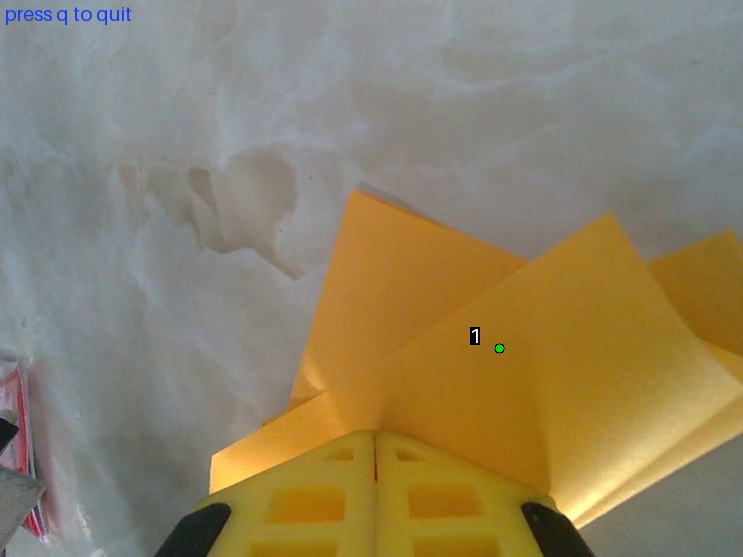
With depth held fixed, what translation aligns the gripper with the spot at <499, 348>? right: 2.0 centimetres and up: 3.1 centimetres
